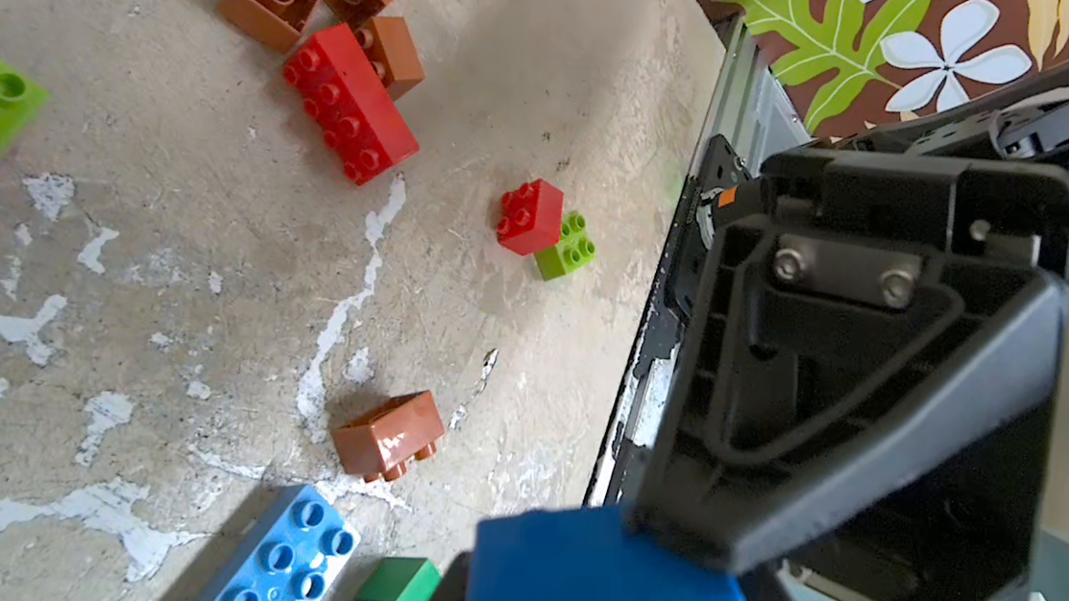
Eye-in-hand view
to get centred horizontally in the frame, the long red brick at (352, 119) needs to go right.
The way the single orange-brown brick at (391, 438) must go, vertically in the frame, to land at the long red brick at (352, 119) is up.
